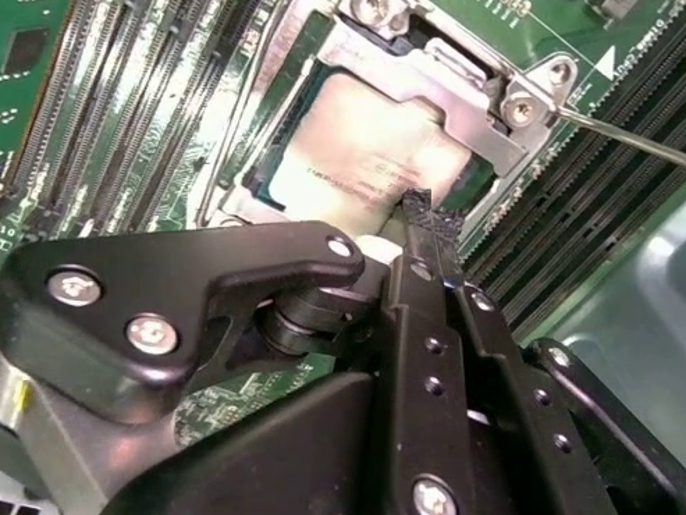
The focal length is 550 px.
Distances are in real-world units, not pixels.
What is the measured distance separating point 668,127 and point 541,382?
0.096m

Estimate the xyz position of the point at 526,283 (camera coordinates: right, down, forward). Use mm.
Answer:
(60, 8, 177)

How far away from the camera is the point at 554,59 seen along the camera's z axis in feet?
0.451

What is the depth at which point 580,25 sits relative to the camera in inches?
5.27

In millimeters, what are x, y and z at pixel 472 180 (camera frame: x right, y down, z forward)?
(35, -21, 149)

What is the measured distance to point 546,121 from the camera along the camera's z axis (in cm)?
14.5

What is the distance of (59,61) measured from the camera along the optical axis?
12.9cm

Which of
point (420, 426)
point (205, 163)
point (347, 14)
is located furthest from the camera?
point (205, 163)

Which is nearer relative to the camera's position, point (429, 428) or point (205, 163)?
point (429, 428)

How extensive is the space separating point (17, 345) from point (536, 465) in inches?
2.73

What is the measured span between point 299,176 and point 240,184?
16 millimetres

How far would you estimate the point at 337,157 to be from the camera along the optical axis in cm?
14.1

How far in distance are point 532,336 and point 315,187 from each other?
97 millimetres

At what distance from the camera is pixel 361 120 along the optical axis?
0.136 metres

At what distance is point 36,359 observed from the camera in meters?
0.068

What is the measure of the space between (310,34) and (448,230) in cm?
6.0

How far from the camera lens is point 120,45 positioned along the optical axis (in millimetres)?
129

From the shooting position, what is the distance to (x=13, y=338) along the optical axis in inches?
2.71

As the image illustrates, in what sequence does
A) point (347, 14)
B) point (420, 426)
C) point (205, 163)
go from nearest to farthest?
1. point (420, 426)
2. point (347, 14)
3. point (205, 163)

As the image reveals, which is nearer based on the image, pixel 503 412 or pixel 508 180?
pixel 503 412

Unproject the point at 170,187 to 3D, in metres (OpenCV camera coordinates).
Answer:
(-0.046, -0.019, 0.151)

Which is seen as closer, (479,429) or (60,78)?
(479,429)

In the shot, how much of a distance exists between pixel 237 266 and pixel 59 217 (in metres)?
0.084
